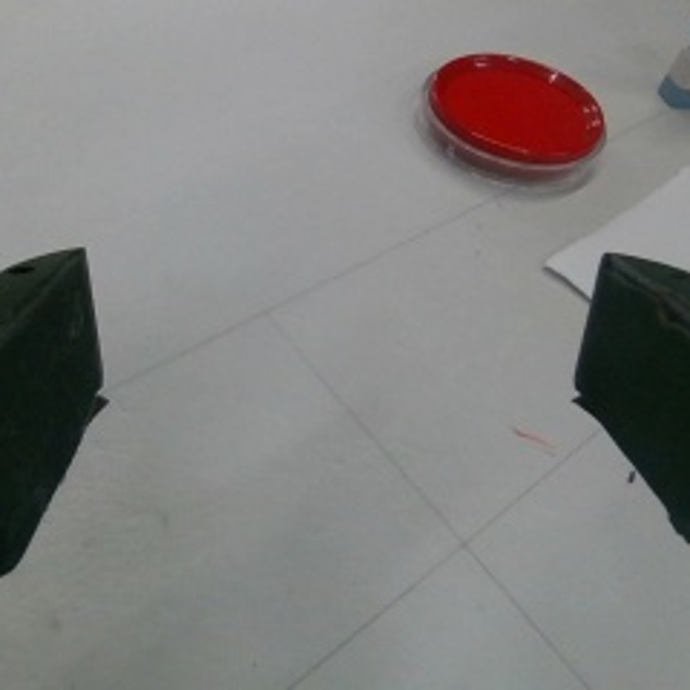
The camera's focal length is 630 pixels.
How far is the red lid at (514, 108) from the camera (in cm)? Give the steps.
Actual span ≈ 7.7 cm
Edge pixels: (429, 87), (604, 131)
Span in the image = √((604 - 429)² + (131 - 87)²) = 180 px
Distance = focal length × actual span / span in the image = 630 × 7.7 / 180 = 26.9 cm
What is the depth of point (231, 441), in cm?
17.4
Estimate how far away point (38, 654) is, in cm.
13.8
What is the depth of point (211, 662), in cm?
14.1
